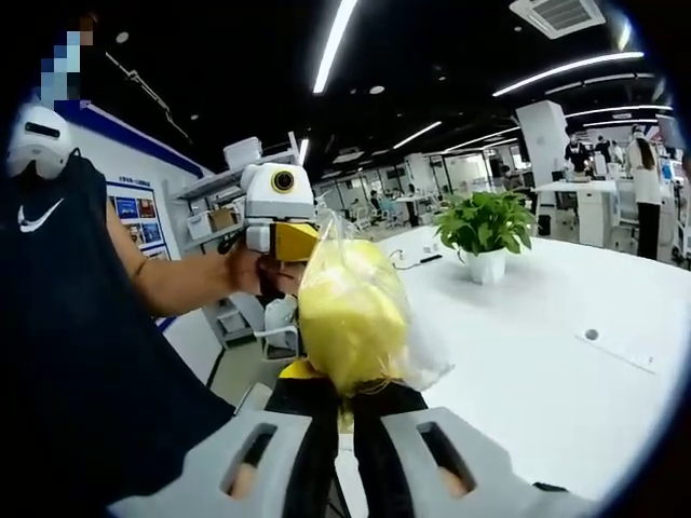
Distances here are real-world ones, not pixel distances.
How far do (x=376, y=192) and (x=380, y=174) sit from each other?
0.497m

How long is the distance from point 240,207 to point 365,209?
154.71 inches

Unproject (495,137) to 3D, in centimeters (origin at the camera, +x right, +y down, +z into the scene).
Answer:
(381.5, -300.6, 439.3)

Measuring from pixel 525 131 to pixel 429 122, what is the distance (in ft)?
7.953

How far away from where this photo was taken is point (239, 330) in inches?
93.14

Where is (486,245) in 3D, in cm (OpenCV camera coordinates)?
(43.1, -2.6, 61.1)

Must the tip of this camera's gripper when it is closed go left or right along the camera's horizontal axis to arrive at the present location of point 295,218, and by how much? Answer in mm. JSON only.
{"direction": "left", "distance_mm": 67}

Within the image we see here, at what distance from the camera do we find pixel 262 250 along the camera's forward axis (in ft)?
0.573

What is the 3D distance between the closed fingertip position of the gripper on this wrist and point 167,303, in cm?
34.6

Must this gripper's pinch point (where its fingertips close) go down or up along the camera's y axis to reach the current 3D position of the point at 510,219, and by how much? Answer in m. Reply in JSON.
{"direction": "up", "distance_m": 0.161}

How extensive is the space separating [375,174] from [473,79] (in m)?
3.448

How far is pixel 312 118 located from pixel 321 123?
34.9 cm

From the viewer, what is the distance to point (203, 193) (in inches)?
90.26

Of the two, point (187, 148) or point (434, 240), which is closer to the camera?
point (434, 240)

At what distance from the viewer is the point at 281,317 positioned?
1.311m

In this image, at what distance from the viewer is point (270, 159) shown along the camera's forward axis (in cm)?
204.2

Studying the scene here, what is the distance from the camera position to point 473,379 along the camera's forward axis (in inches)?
14.08

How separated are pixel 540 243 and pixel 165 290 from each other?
1.316 metres

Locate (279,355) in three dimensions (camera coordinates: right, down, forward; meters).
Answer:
(-0.434, 0.649, 1.302)

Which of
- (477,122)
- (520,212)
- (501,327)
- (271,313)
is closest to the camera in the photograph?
(501,327)

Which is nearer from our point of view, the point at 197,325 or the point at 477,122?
the point at 197,325

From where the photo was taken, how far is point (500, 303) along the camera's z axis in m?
0.551

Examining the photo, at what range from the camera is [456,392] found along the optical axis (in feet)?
1.136

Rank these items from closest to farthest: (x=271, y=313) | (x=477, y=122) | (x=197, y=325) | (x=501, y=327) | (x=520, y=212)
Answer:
(x=501, y=327), (x=520, y=212), (x=271, y=313), (x=197, y=325), (x=477, y=122)

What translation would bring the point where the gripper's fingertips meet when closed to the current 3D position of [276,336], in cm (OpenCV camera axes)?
(-42.1, 42.6, 109.6)

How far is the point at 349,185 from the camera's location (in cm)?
554.8

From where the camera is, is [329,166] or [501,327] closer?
[501,327]
